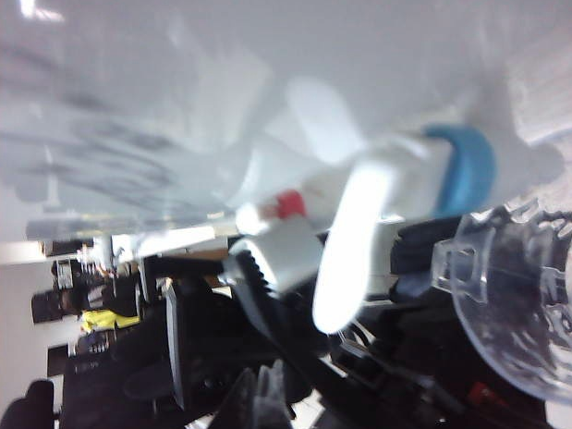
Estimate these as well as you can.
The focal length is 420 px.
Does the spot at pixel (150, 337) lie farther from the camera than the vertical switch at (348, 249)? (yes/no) yes
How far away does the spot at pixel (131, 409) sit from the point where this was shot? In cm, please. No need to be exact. ~93 cm
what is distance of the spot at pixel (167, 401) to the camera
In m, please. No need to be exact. ~0.97 m
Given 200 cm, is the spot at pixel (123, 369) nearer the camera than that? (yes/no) yes
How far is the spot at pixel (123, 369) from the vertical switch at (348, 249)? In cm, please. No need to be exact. ~105 cm
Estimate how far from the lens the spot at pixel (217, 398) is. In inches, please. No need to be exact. ~40 in
